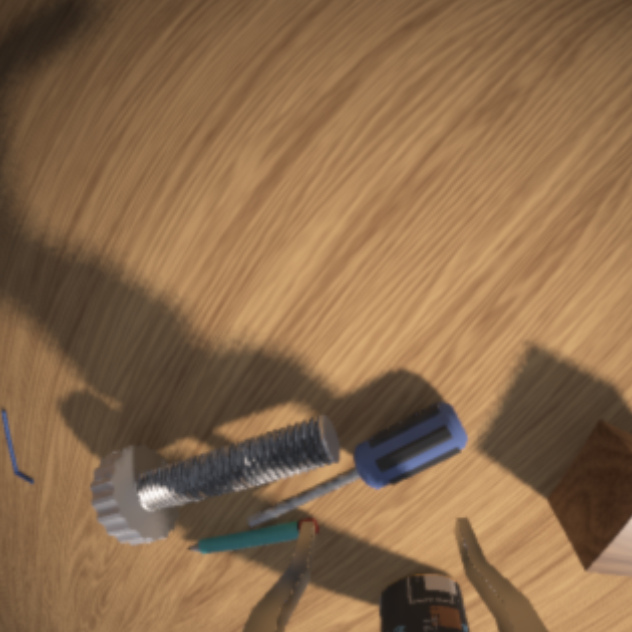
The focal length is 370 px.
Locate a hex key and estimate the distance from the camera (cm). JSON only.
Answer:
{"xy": [11, 450], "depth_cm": 19.3}

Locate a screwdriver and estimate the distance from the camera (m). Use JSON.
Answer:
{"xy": [390, 456], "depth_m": 0.135}

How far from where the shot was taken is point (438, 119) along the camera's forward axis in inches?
4.97

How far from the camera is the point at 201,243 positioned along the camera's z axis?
0.488 ft

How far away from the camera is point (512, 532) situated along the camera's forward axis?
160mm

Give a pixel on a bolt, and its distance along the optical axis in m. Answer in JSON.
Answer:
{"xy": [203, 476], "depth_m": 0.137}

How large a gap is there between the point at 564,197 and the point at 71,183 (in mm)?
217

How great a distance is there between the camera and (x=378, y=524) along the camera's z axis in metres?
0.168

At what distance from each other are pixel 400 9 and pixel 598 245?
0.129 metres

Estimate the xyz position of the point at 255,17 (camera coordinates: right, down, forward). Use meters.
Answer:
(-0.029, -0.130, 0.125)

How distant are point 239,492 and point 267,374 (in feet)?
0.229

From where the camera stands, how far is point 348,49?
0.124 m

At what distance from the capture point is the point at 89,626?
0.837 ft

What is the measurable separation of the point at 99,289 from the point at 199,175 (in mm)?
71

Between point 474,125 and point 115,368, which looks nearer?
point 474,125

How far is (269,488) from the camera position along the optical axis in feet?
0.561

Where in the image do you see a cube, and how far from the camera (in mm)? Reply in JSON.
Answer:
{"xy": [622, 504], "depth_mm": 101}

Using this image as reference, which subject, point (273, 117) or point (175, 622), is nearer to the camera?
point (273, 117)

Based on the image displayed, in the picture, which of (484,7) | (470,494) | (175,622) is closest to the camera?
(484,7)

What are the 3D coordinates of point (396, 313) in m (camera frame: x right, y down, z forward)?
(0.031, -0.001, 0.145)

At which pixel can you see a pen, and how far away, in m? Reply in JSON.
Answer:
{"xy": [251, 538], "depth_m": 0.171}

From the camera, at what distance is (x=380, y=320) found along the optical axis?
5.75 inches
